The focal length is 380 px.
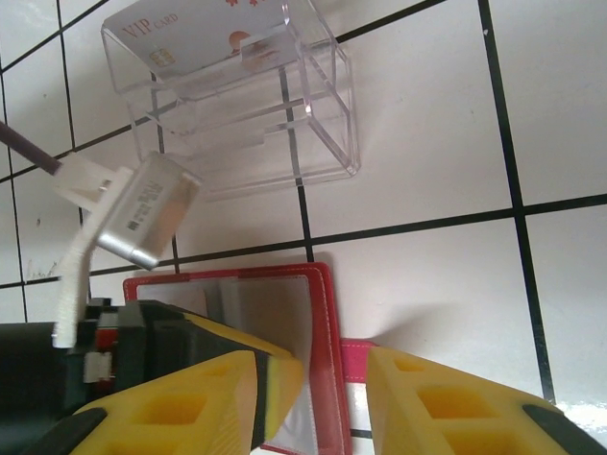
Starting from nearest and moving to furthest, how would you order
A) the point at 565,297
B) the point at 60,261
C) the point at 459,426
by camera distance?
1. the point at 459,426
2. the point at 565,297
3. the point at 60,261

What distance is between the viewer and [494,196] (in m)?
0.161

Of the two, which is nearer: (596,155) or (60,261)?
(596,155)

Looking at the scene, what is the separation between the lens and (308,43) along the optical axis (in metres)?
0.199

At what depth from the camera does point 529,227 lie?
0.155 meters

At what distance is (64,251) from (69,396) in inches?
9.14

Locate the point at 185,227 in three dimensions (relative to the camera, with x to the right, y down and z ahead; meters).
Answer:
(-0.076, 0.000, 0.246)

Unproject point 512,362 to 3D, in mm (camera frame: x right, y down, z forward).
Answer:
(88, 57, 158)

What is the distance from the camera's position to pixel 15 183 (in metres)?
0.346

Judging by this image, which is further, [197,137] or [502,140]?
[197,137]

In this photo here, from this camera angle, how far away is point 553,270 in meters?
0.151

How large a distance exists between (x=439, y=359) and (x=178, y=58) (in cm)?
19.7

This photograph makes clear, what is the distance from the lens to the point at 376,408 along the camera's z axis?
81 mm

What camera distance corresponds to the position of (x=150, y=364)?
13.8 centimetres

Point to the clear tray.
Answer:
(331, 102)

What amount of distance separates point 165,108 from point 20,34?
0.205 metres

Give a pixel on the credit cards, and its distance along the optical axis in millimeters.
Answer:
(202, 35), 182 millimeters

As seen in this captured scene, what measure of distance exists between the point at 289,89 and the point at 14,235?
0.309 metres

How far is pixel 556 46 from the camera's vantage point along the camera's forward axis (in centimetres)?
14.9
